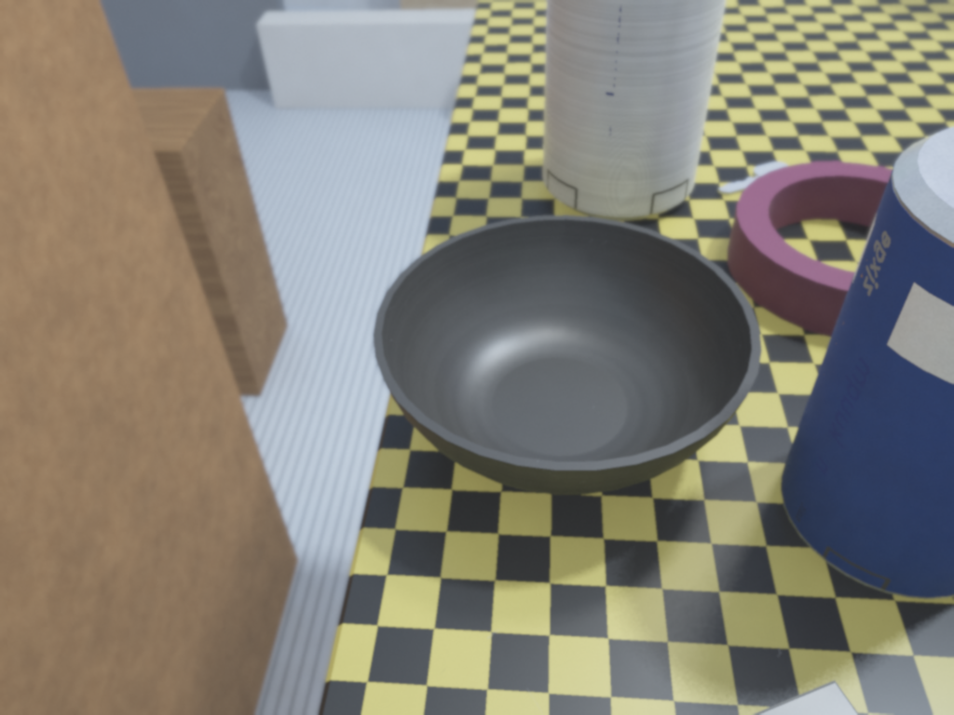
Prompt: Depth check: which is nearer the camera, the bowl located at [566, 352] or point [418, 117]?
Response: The bowl located at [566, 352]

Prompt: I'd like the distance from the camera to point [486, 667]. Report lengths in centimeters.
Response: 22.0 centimeters

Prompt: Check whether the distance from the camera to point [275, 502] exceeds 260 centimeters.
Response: Nope

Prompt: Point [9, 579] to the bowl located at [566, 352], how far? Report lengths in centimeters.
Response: 51.5 centimeters

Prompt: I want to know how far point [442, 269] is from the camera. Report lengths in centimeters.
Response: 29.6 centimeters

